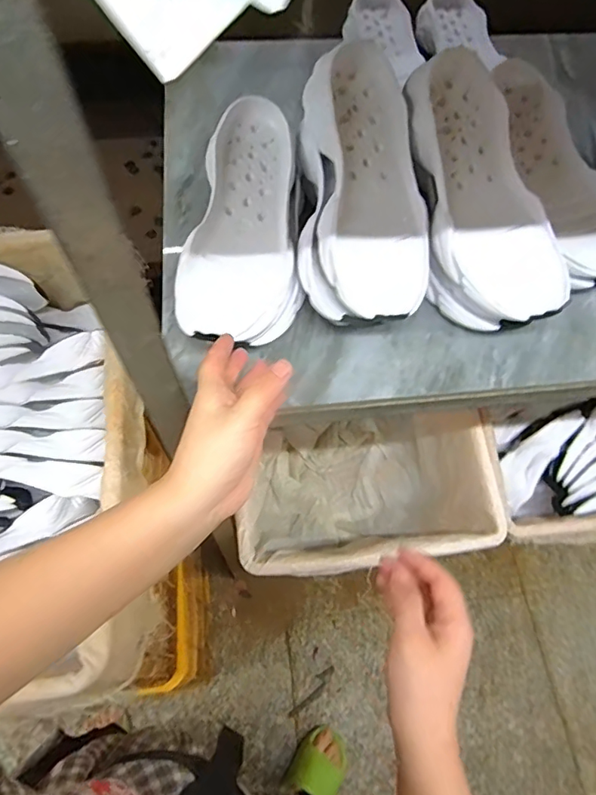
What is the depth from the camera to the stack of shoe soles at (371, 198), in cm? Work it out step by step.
Opposite edges: (364, 41), (364, 320)
True size parallel to the image plane: about 27.9 cm
Size in pixels = 320 - 41 = 279 px
Focal length: about 510 px
Depth = focal length * true size / size in pixels = 510 * 27.9 / 279 = 51.0 cm
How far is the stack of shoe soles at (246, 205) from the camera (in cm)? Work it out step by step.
Opposite edges: (241, 96), (241, 344)
True size parallel to the image plane: about 25.0 cm
Size in pixels = 344 - 96 = 248 px
Depth = focal length * true size / size in pixels = 510 * 25.0 / 248 = 51.4 cm
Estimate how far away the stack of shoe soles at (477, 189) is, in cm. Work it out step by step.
Opposite edges: (424, 62), (522, 323)
True size parallel to the image plane: about 27.9 cm
Size in pixels = sqrt((522 - 424)^2 + (323 - 62)^2) = 279 px
Depth = focal length * true size / size in pixels = 510 * 27.9 / 279 = 51.0 cm
